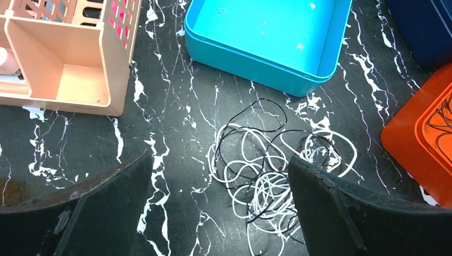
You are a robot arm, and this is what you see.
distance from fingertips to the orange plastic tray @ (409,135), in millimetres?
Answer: 256 millimetres
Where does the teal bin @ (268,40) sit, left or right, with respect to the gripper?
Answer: right
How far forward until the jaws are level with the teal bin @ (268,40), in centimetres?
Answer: 22.2 centimetres
